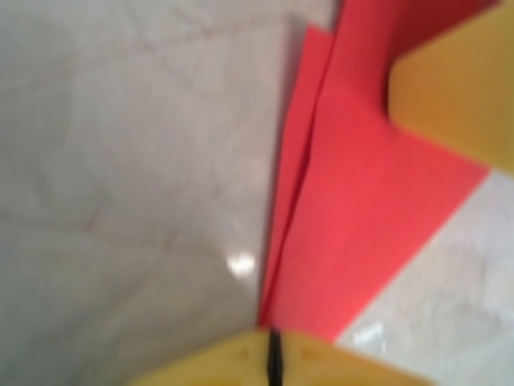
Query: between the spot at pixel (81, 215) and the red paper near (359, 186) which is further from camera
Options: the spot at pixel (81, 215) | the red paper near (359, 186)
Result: the red paper near (359, 186)
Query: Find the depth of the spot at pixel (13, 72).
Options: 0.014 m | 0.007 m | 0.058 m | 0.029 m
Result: 0.058 m
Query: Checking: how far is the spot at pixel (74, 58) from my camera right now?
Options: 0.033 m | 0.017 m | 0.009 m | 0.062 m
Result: 0.062 m
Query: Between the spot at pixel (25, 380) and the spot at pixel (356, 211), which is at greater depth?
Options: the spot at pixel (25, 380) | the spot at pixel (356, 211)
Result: the spot at pixel (356, 211)
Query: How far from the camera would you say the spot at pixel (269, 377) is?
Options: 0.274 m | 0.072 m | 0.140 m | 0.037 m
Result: 0.072 m
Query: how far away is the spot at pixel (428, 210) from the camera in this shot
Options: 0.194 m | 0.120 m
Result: 0.120 m
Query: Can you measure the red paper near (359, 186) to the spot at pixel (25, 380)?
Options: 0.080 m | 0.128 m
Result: 0.080 m
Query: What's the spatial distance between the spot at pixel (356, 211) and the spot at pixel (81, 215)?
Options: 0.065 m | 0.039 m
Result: 0.065 m
